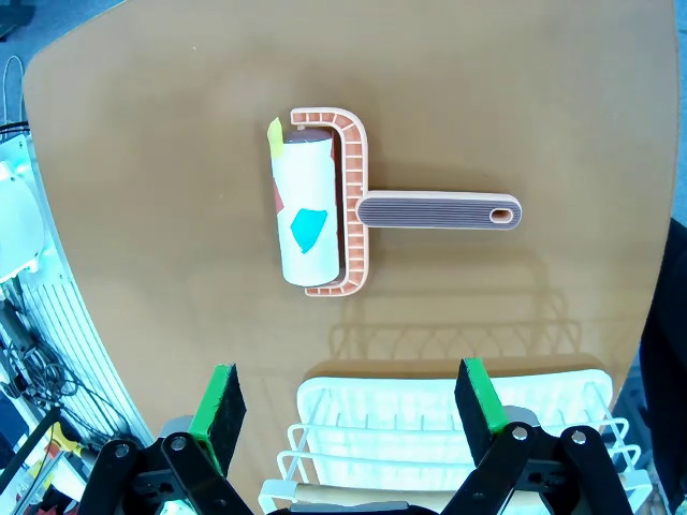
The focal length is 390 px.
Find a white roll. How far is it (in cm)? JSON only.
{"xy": [304, 163], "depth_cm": 23.7}
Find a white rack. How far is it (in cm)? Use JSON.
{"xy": [380, 418], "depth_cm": 37.2}
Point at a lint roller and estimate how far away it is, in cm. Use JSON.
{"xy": [421, 209], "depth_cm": 25.1}
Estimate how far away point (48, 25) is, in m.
0.909
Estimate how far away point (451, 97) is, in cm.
24.0
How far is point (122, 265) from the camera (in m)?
0.353
